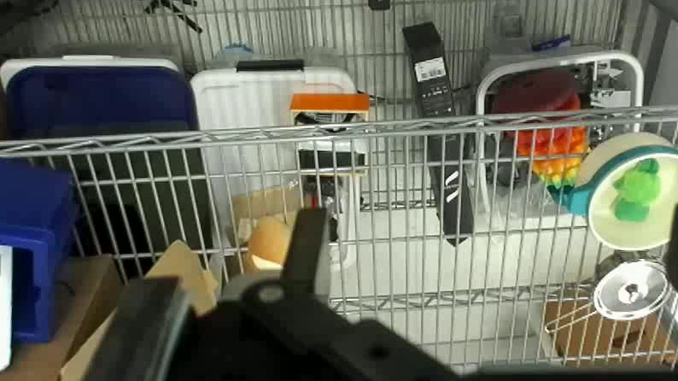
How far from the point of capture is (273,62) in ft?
3.781

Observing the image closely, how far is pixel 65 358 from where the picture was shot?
2.148 feet

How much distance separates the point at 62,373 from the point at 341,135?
364 mm

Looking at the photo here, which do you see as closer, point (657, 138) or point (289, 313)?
point (289, 313)

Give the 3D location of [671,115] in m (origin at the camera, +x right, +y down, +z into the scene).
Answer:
(0.379, -0.085, 0.683)

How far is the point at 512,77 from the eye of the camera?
1223 mm

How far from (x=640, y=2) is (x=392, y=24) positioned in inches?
21.19

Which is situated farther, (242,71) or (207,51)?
(207,51)

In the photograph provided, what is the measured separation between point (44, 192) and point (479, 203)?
89.0 cm

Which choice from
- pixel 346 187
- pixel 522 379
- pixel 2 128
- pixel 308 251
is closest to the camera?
pixel 522 379

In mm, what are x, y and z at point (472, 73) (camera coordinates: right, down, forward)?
(301, -263, 1381)

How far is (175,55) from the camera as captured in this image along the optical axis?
1.373 metres

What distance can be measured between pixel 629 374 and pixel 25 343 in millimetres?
687

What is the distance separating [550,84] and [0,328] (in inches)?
37.82

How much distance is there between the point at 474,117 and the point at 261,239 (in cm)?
57.5

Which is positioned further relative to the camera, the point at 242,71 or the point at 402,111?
the point at 402,111

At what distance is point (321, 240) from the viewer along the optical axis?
0.140 m

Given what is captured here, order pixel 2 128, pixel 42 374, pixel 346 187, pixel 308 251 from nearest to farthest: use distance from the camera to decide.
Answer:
pixel 308 251
pixel 42 374
pixel 2 128
pixel 346 187

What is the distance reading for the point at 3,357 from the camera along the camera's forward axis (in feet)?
2.077

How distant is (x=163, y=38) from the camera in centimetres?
135.4

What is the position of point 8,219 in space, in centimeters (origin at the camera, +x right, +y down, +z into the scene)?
(-31.3, 2.7, 62.6)

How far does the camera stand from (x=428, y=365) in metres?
0.089

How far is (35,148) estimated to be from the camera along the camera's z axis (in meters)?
0.714
